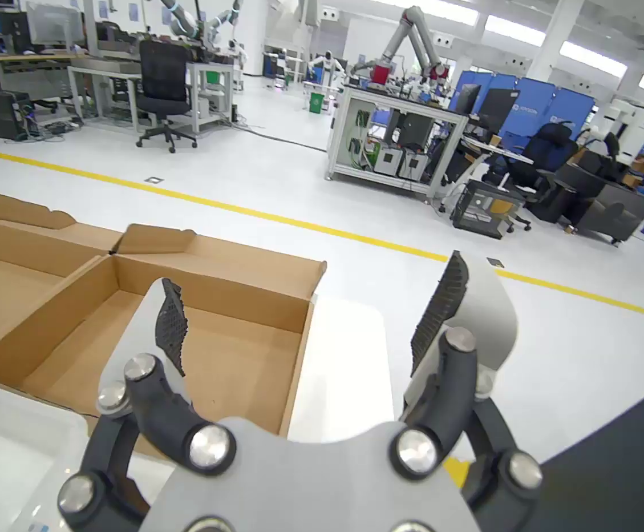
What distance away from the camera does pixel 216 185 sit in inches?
94.18

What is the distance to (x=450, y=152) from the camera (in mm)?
2787

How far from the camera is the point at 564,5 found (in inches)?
124.51

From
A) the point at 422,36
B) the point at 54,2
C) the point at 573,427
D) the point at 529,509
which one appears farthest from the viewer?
the point at 54,2

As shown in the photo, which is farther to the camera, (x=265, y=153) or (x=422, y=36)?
(x=265, y=153)

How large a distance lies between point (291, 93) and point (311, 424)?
23.564 feet

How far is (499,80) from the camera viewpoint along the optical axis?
2837 millimetres

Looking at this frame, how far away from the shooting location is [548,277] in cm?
225.8

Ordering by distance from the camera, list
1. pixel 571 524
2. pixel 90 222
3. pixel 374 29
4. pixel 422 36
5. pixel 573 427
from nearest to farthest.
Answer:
pixel 571 524
pixel 573 427
pixel 90 222
pixel 422 36
pixel 374 29

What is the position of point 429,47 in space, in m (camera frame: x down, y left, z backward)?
(-2.207, -1.079, -2.624)

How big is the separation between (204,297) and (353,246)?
166.5 cm

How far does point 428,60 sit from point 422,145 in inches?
34.43

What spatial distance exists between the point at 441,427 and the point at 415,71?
14.254ft

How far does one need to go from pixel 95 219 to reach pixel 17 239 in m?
1.662

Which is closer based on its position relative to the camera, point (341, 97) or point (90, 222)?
point (90, 222)

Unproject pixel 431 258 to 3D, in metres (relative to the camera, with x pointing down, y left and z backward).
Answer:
(-0.056, -0.815, -2.095)

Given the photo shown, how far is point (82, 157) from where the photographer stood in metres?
2.363

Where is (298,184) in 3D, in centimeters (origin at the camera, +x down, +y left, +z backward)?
(-82.3, 27.1, -273.9)

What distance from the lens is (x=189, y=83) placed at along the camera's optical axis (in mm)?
2955

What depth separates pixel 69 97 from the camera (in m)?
3.201

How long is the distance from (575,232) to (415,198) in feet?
7.540

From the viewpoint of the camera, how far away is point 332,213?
2.393m

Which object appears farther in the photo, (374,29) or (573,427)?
(374,29)
